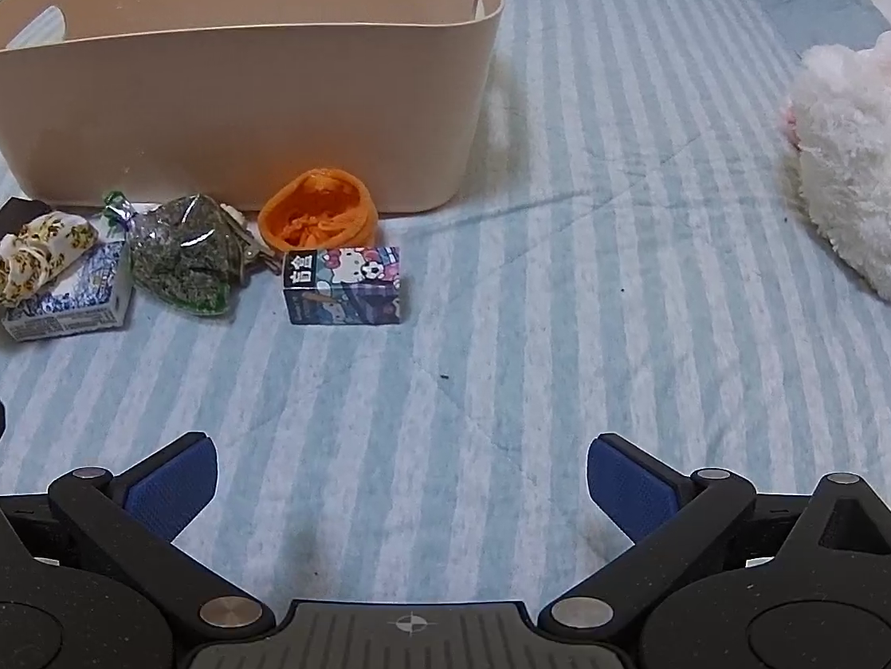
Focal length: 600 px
- the small Hello Kitty box len (m): 0.048
- the small Hello Kitty box - width (m): 0.033
- the beige plastic basket at [225, 56] depth from viewpoint (m): 0.225
- spatial distance the blue-patterned tissue pack at [88, 297] to the beige plastic basket at [225, 56] (m): 0.124
